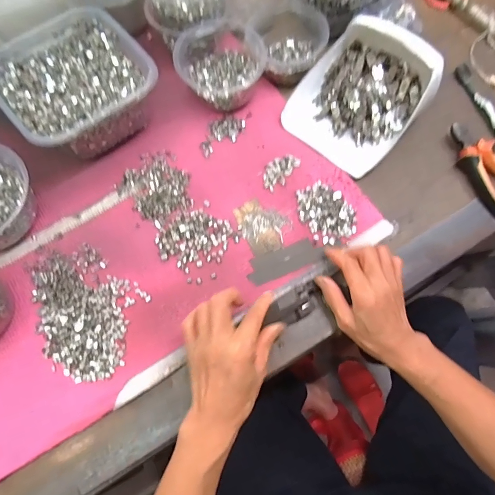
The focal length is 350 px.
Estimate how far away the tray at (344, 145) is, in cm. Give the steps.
Edges: (414, 33), (315, 151)
Real span ≈ 20.4 cm
Span in pixels = sqrt((414 - 315)^2 + (151 - 33)^2) = 154 px
Depth = focal length * real span / span in pixels = 350 * 20.4 / 154 = 46.4 cm
